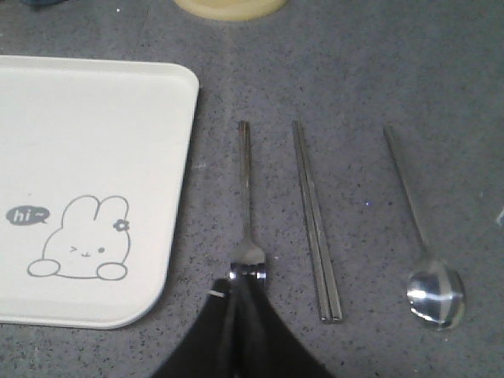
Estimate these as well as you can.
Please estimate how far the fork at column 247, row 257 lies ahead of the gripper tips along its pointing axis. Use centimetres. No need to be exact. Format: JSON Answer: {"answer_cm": 16}
